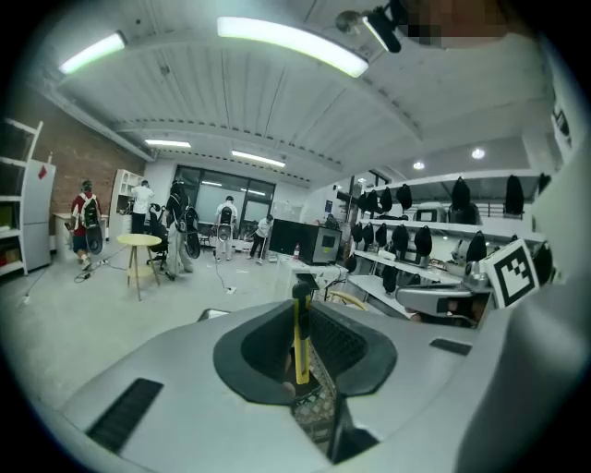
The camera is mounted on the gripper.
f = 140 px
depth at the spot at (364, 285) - 156.2 cm.
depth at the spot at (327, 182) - 416.5 cm.
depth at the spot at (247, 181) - 438.2 cm.
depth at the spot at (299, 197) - 484.1 cm.
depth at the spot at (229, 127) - 215.9 cm.
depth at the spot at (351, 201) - 572.0 cm.
